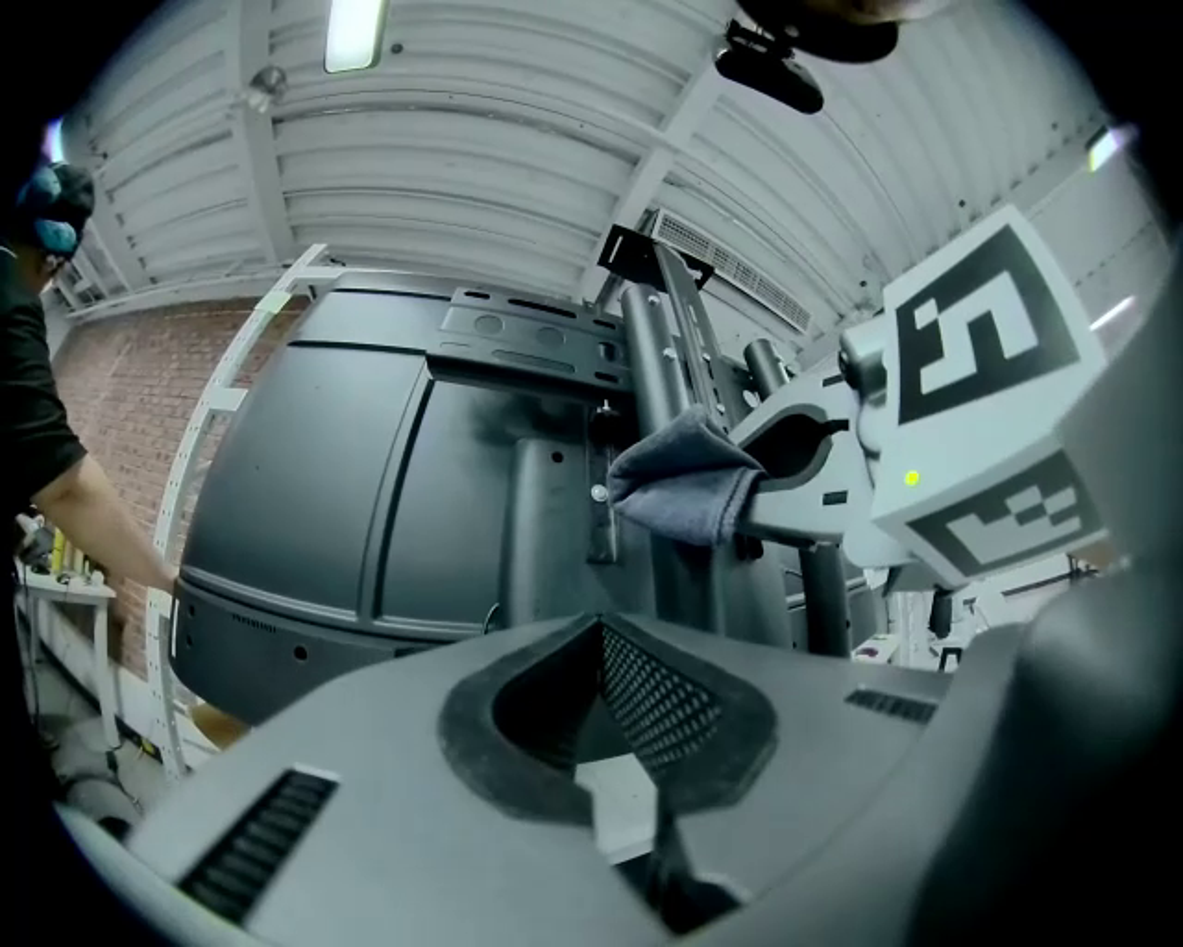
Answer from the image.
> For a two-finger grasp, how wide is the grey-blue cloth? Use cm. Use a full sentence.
Width-wise, the grey-blue cloth comes in at 6.4 centimetres.
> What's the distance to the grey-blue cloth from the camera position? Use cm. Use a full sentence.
In camera coordinates, the grey-blue cloth has a depth of 14.4 centimetres.
